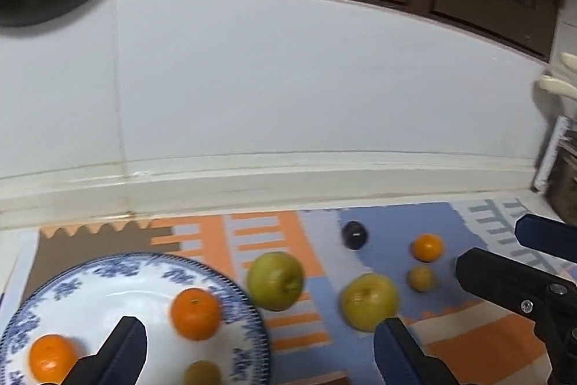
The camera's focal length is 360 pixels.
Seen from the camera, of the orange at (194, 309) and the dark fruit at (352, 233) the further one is the dark fruit.
